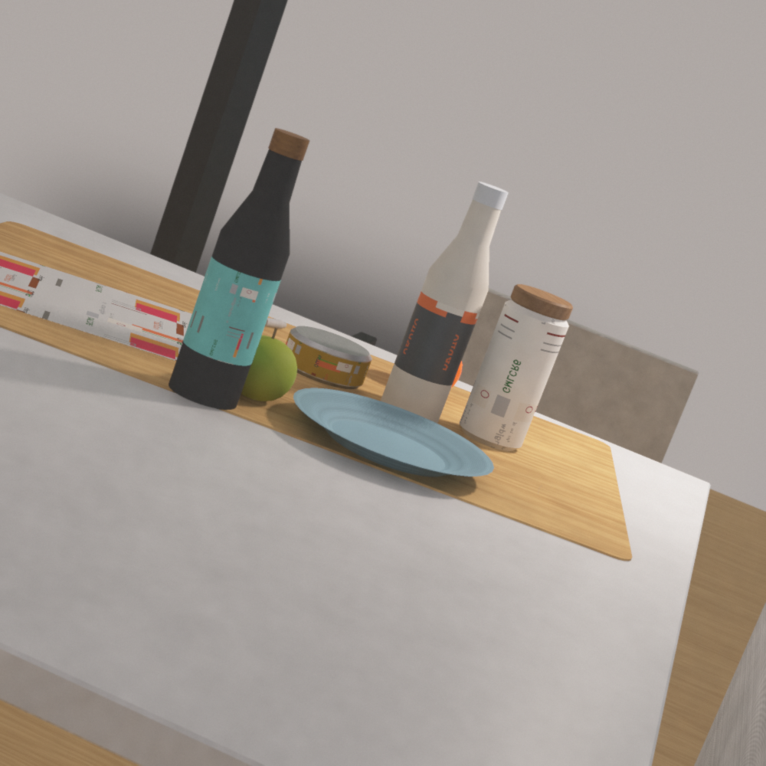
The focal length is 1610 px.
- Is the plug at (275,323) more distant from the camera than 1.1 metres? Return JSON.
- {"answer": true}
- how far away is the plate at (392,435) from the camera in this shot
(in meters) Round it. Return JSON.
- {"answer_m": 1.4}
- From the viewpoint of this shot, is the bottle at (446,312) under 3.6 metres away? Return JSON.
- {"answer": true}
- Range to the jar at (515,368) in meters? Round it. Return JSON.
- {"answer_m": 1.5}
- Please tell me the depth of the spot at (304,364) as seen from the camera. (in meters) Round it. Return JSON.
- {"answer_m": 1.5}
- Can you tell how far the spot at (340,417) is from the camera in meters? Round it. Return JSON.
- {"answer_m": 1.4}
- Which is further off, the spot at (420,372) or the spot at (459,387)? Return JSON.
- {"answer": "spot at (459,387)"}
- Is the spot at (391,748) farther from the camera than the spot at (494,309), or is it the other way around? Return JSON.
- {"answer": "spot at (494,309)"}
